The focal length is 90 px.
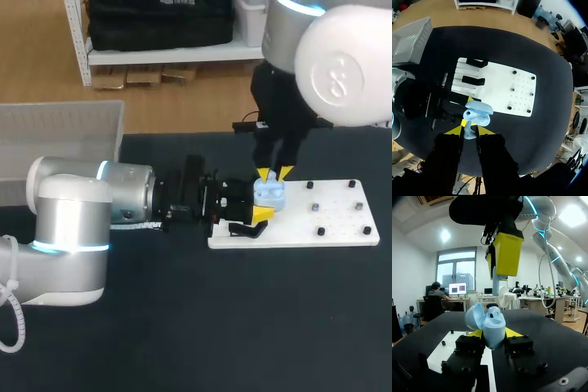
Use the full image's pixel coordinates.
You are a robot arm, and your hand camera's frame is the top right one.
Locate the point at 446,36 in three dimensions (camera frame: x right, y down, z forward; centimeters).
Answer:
(-16.7, -26.2, 26.2)

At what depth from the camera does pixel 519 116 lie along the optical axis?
0.973ft

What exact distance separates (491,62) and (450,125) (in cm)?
26.0

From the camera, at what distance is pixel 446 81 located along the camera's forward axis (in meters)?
0.265

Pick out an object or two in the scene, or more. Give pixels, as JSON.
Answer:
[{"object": "earbud", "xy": [468, 133]}]

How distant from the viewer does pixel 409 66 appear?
239 mm

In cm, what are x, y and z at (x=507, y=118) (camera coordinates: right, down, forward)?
(6.0, 7.1, 29.1)

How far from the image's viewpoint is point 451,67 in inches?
10.49

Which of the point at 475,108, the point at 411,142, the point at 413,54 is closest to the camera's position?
the point at 475,108

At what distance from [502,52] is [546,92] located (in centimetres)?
24.3

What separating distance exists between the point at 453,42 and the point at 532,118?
0.426 m

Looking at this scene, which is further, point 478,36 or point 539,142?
point 539,142

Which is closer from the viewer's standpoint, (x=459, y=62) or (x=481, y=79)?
(x=481, y=79)

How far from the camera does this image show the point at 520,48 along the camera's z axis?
11.72 inches

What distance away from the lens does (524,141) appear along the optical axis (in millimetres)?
303

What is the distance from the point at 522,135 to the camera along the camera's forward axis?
0.986 ft

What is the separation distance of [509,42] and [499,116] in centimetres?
28.5

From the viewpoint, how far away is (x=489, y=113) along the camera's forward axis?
15.3cm
